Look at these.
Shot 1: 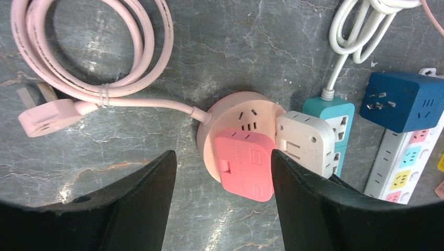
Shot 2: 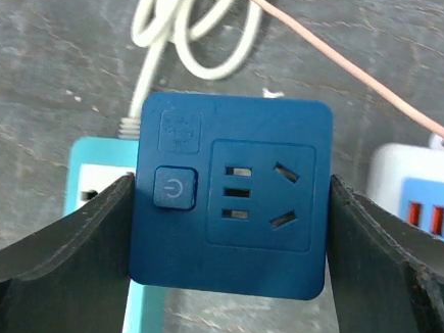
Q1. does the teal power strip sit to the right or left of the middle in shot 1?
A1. Right

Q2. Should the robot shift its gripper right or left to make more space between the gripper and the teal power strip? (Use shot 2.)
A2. Right

